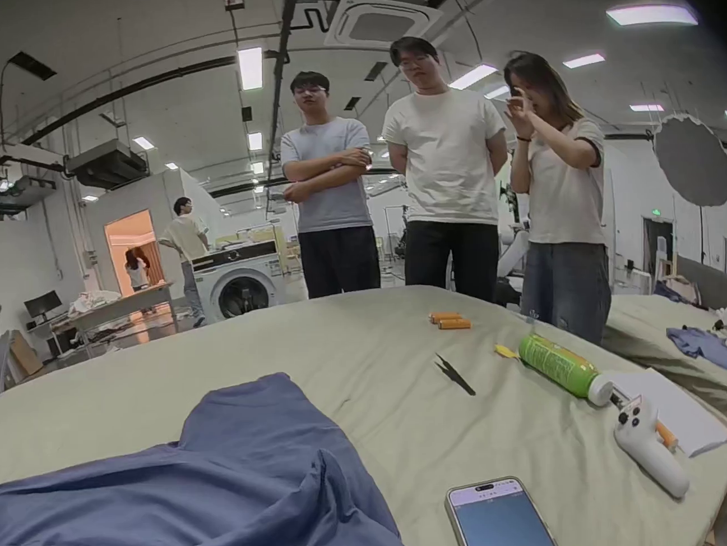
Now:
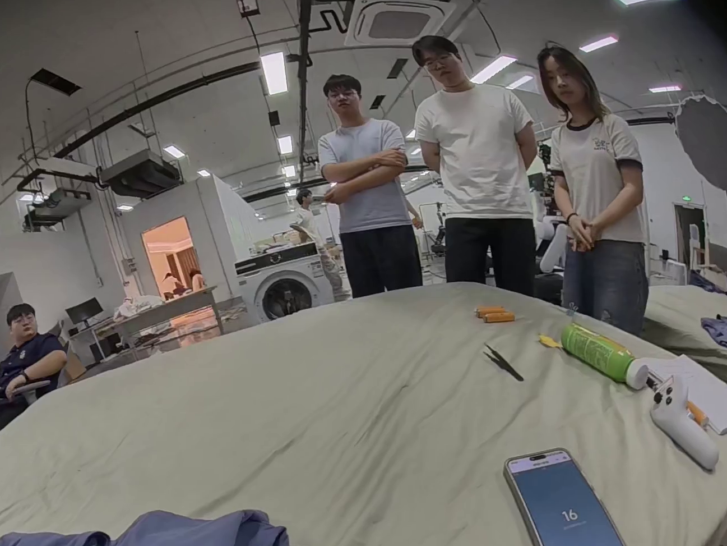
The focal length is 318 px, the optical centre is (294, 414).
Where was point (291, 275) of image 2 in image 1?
[248, 274]
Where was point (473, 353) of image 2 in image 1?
[423, 363]
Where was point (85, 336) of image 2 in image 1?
[43, 330]
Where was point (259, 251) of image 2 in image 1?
[218, 248]
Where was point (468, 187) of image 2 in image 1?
[432, 190]
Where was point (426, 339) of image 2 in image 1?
[375, 346]
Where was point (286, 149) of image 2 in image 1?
[255, 146]
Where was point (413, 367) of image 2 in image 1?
[357, 378]
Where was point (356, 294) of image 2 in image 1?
[312, 295]
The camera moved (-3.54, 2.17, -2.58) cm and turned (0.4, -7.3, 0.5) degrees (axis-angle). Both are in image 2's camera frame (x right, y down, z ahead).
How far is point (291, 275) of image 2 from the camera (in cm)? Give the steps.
In image 1: (248, 274)
Lens distortion: too large to triangulate
Depth ≈ 206.2 cm
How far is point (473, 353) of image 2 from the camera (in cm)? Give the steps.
In image 1: (423, 363)
Lens distortion: too large to triangulate
Depth ≈ 48.2 cm
